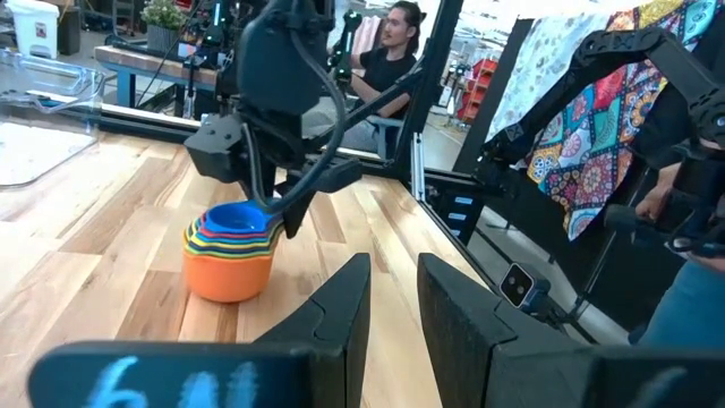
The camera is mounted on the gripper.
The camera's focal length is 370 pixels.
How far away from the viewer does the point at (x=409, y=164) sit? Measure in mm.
812 millimetres
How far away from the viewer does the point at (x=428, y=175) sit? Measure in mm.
852 millimetres
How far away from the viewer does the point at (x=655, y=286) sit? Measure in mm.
2036 millimetres
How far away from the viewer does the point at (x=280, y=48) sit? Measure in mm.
250 millimetres
